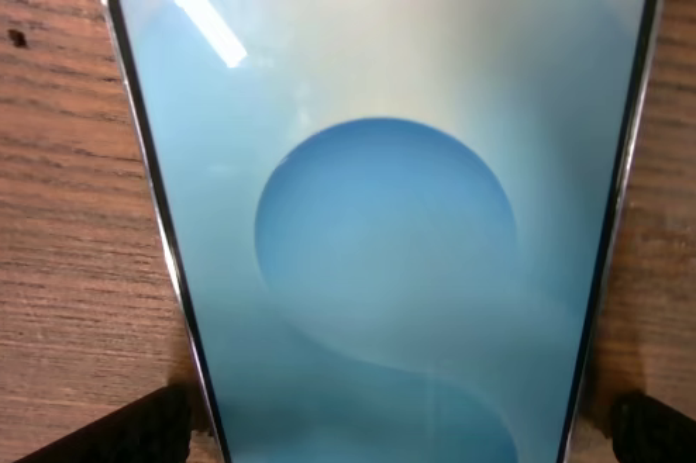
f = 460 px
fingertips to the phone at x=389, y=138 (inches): 2.3
